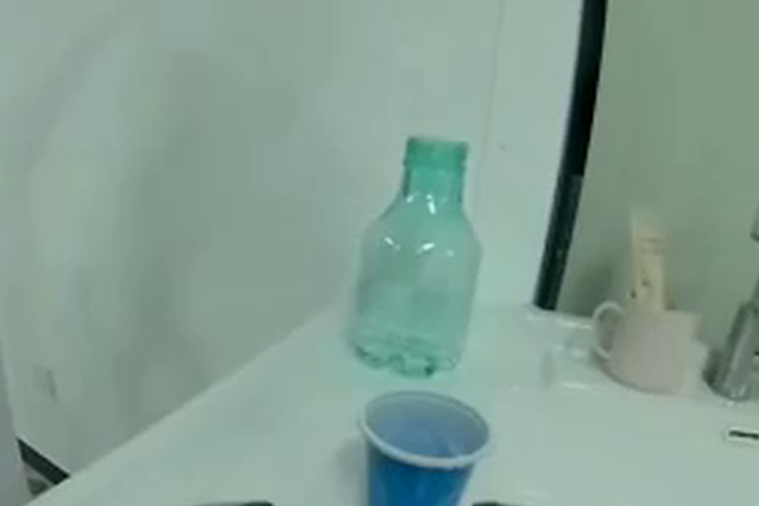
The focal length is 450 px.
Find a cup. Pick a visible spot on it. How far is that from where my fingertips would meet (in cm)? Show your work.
Where the fingertips would meet: pixel (332, 492), depth ≈ 10.7 cm
Cup: pixel (426, 468), depth ≈ 22.4 cm
Forward = object depth - fingertip depth = 22.4 - 10.7 = 11.7 cm
Right of the fingertips ≈ 4.1 cm
Down from the fingertips ≈ 4.6 cm
Straight-line distance = √(forward² + right² + down²) = √(11.7² + 4.1² + 4.6²) = 13.2 cm
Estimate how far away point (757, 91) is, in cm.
51.4
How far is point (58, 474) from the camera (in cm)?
114.9
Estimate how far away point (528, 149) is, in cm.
53.0
